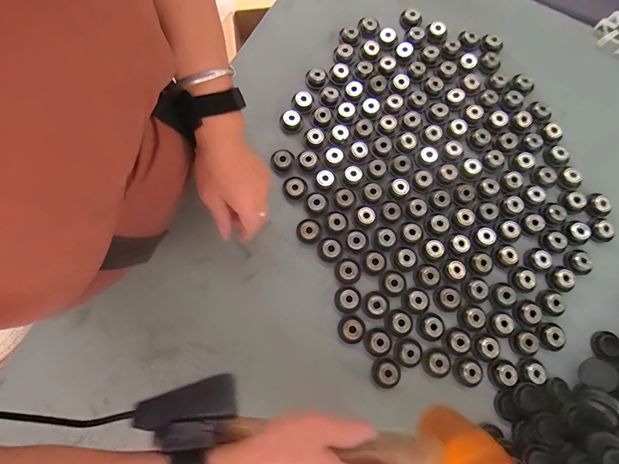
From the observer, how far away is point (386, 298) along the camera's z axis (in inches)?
15.56

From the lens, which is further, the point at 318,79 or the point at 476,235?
the point at 318,79

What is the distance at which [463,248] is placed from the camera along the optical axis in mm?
407

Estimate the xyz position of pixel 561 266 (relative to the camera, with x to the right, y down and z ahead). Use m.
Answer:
(0.320, 0.044, 0.416)

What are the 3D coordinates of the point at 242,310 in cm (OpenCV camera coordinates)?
(-7.7, 9.1, 38.0)

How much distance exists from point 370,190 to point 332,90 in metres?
0.151

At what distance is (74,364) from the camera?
36.0cm

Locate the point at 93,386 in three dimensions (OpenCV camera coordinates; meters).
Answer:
(-0.236, 0.168, 0.356)

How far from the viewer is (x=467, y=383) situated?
1.230 ft

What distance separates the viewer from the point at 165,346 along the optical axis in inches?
14.68

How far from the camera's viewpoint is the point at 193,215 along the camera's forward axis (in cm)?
37.5

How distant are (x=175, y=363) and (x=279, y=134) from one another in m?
0.313

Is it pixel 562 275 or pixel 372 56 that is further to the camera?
pixel 372 56

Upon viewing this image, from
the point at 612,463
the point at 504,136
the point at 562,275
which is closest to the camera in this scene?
the point at 612,463

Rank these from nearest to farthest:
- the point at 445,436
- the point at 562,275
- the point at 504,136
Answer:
the point at 445,436 < the point at 562,275 < the point at 504,136

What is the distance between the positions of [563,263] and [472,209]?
0.132 metres

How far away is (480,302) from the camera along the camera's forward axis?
0.394 metres

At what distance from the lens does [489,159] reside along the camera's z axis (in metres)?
0.437

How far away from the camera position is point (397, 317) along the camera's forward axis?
0.385 meters

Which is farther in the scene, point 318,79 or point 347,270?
point 318,79

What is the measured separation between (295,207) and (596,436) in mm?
414

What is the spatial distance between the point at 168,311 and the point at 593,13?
74.1 cm

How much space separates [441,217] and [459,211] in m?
0.026
